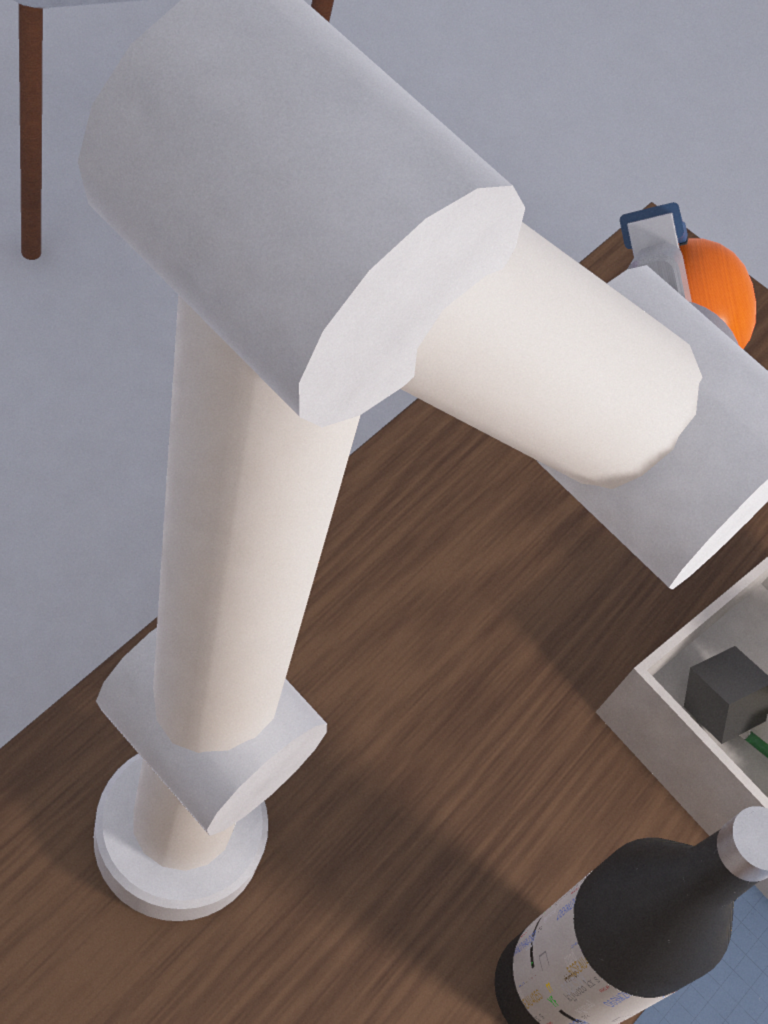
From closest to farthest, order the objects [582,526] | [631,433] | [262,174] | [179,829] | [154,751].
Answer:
[262,174] → [631,433] → [154,751] → [179,829] → [582,526]

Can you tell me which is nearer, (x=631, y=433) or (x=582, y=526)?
(x=631, y=433)

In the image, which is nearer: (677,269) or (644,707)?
(677,269)

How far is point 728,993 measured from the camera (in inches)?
34.50

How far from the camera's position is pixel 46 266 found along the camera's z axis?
1.900 m

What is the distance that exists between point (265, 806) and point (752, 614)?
42.7cm

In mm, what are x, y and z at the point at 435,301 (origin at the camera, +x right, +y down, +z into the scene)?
(14, -56, 354)

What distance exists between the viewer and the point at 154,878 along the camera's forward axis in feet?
2.624

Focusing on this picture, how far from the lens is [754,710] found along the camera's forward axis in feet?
3.116

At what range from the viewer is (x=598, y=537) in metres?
1.051

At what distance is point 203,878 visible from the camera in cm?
80.6

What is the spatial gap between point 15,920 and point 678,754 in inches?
17.60

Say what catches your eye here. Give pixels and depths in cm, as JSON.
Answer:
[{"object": "bottle", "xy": [633, 928], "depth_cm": 67.2}]

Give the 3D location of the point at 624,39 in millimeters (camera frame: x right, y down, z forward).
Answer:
(450, -884, 2484)

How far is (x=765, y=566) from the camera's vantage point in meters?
0.975

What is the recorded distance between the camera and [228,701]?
58.8cm

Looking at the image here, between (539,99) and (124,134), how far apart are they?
2.128 meters

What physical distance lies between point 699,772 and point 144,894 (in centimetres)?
37.9
